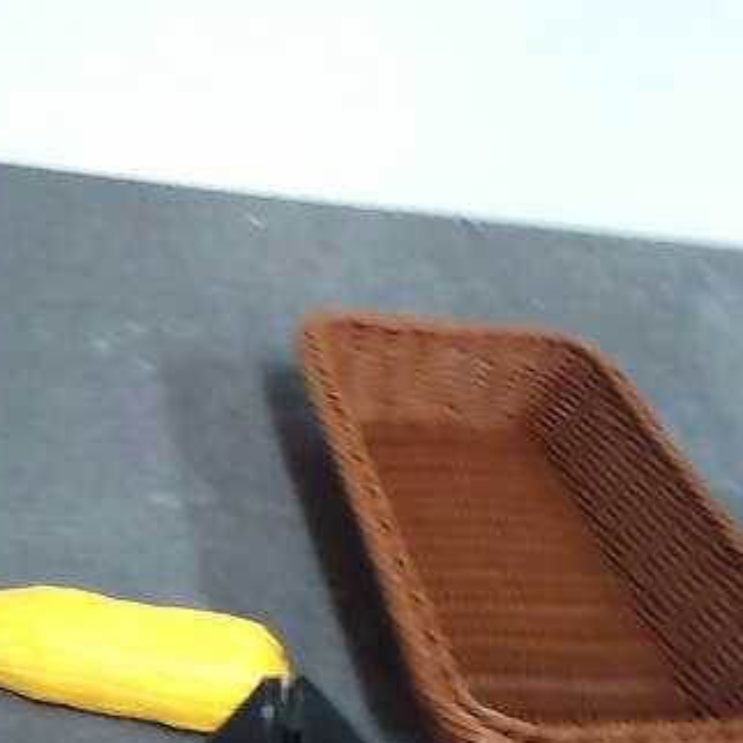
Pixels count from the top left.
### Is the basket at (594, 624) rightward of where the gripper currently is? Return JSON.
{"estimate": true}

### Tell me how far into the scene the basket at (594, 624) sits, measured from the camera. Use inches. Return JSON.
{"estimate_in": 20.5}

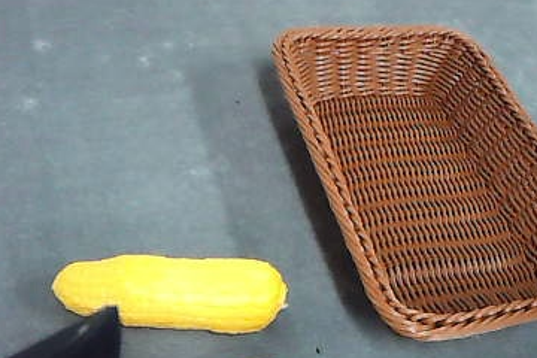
### Is the basket at (470, 230) rightward of where the gripper currently is? Return JSON.
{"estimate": true}

### Tell me how far into the scene the basket at (470, 230) sits, measured from the camera. Use inches. Return JSON.
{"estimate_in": 21.3}

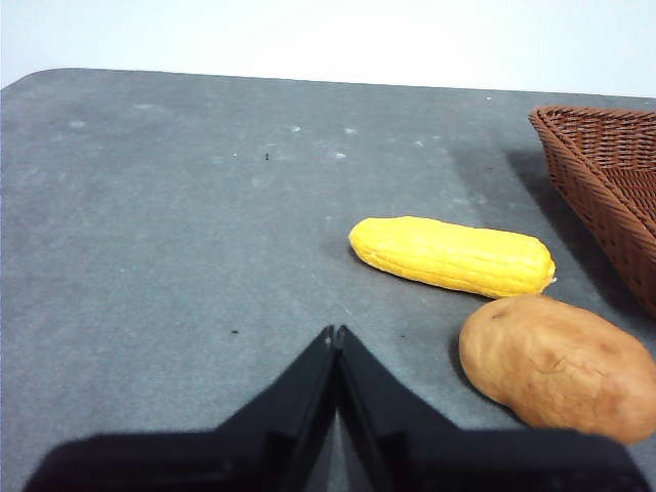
### Is the potato at (543, 356) rightward of where the gripper currently is? Return JSON.
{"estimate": true}

### Tell me how far into the scene the potato at (543, 356) sits, measured from the camera. Use inches. Return JSON.
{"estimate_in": 8.4}

